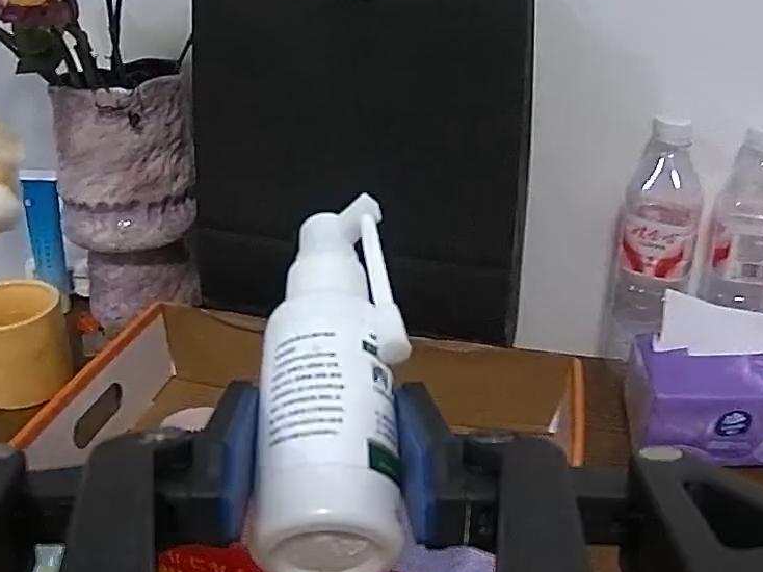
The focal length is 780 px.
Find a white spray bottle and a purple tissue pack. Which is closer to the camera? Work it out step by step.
White spray bottle: at (327, 450), depth ≈ 12.0 cm
Purple tissue pack: at (727, 409), depth ≈ 47.5 cm
Depths: 12.0 < 47.5
Closer to the camera: white spray bottle
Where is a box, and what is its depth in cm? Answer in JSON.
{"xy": [172, 361], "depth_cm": 62.3}
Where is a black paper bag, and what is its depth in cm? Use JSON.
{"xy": [397, 94], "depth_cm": 52.7}
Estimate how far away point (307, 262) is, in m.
0.170
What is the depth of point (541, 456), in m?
0.092
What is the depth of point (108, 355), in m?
0.534
